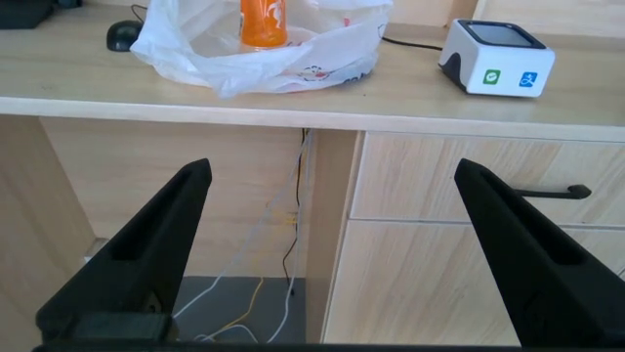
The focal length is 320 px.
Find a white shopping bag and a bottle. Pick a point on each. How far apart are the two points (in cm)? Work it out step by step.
White shopping bag: pixel (187, 44), depth ~ 29.1 cm
Bottle: pixel (257, 21), depth ~ 43.0 cm
Offset in the image plane ~ 10.1 cm
Depth offset = 43.0 - 29.1 = 13.9 cm
Straight-line distance = sqrt(offset in the image plane**2 + depth offset**2) = sqrt(10.1**2 + 13.9**2) = 17.2 cm
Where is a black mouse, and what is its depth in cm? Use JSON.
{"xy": [124, 30], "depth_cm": 46.0}
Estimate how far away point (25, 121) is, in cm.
80.5
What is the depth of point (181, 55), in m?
0.300
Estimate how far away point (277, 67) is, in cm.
30.1
